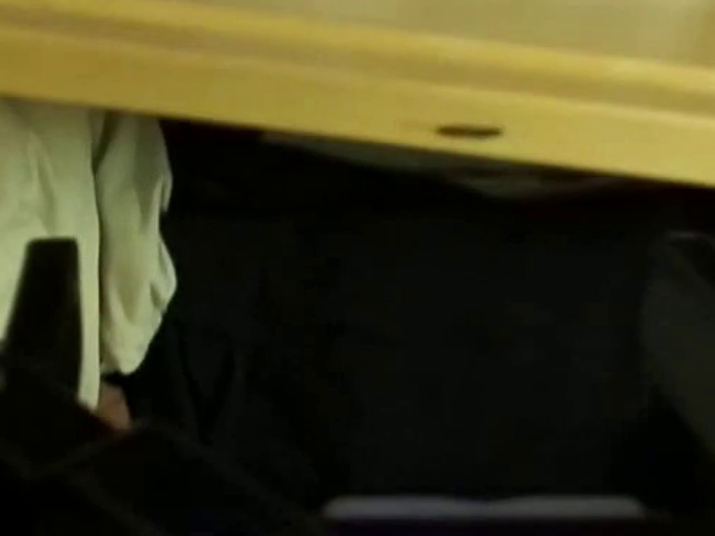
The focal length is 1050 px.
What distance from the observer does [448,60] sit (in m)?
0.290

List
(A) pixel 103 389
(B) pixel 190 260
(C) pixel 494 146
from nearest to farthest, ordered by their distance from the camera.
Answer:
1. (C) pixel 494 146
2. (B) pixel 190 260
3. (A) pixel 103 389

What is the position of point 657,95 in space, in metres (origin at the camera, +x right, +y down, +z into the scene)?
(0.078, -0.046, 0.293)

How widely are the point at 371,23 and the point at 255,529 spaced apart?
22.7 centimetres

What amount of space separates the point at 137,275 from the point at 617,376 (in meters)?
0.188

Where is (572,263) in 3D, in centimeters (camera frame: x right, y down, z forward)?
(7.8, -0.2, 41.4)

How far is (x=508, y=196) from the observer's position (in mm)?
417

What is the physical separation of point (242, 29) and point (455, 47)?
5.9 cm

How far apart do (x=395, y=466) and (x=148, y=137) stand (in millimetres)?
166

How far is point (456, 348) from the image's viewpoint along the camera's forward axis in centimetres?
41.7

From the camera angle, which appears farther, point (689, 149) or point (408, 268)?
point (408, 268)

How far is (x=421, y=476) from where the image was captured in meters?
0.442

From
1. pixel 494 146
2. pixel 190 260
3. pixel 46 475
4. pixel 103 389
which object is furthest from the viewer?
pixel 103 389

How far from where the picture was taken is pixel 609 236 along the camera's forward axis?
1.363ft

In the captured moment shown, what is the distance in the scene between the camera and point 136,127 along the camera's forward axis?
38.4cm

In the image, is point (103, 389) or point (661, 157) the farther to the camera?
point (103, 389)

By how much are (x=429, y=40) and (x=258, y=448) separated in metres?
0.209

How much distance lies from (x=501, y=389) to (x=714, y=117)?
0.552 ft

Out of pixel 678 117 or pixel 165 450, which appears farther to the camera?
pixel 678 117

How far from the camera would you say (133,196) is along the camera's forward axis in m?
0.383

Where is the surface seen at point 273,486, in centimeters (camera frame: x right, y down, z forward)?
(-3.6, 9.1, 44.8)

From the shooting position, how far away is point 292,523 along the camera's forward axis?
0.290ft

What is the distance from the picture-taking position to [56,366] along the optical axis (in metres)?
0.122
